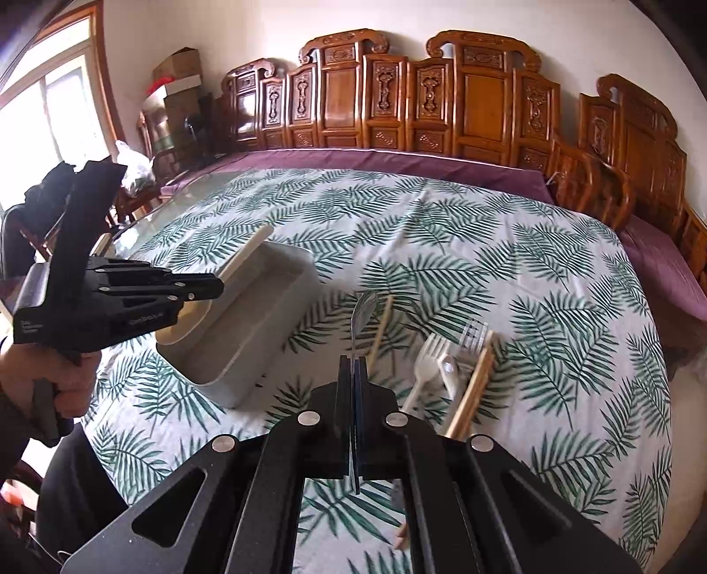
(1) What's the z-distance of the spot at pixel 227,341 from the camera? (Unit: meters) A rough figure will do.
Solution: Roughly 0.31 m
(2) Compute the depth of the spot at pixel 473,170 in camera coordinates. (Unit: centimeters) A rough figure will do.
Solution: Roughly 90 cm
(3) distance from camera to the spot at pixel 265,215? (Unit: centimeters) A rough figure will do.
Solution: Roughly 53 cm
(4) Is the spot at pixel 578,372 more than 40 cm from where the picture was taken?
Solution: No
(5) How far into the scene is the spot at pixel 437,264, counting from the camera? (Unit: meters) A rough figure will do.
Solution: Roughly 0.37 m
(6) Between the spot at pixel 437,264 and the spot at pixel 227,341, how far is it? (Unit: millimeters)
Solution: Roughly 298 mm
